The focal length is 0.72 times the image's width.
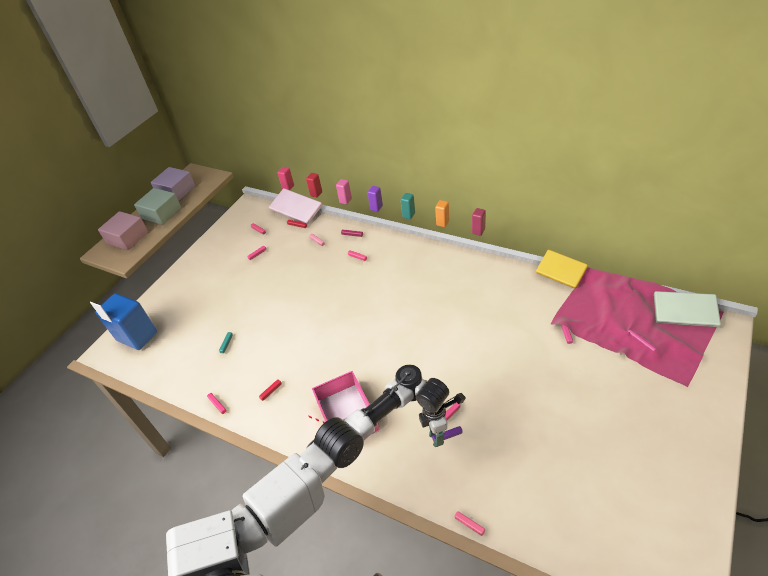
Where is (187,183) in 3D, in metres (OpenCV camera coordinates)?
(-1.178, -0.626, 3.368)

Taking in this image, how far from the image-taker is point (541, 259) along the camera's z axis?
7.951 feet

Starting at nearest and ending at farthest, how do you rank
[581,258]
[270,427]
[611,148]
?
[270,427], [611,148], [581,258]

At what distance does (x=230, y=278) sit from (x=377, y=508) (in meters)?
1.303

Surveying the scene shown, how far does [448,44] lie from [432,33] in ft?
0.290

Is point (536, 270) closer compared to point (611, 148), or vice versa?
point (536, 270)

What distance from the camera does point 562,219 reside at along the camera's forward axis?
116.48 inches

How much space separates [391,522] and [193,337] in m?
1.200

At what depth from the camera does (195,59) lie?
3.364 metres

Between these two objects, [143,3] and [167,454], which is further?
[143,3]

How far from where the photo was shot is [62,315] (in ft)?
11.585

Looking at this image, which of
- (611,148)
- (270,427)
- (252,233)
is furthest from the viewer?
(252,233)

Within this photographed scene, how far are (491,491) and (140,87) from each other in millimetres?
3165

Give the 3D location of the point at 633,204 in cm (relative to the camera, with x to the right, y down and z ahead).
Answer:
(120.2, -40.2, 270.7)

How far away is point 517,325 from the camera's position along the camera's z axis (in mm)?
2225

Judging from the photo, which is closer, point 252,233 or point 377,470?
point 377,470

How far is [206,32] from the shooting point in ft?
10.424

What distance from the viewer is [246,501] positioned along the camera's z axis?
137.2cm

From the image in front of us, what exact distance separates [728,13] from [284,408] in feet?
7.029

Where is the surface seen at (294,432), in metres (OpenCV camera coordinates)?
(-0.320, 0.517, 2.009)

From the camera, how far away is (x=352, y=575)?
2391mm

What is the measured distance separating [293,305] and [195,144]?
2074mm

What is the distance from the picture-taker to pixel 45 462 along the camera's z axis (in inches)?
115.76
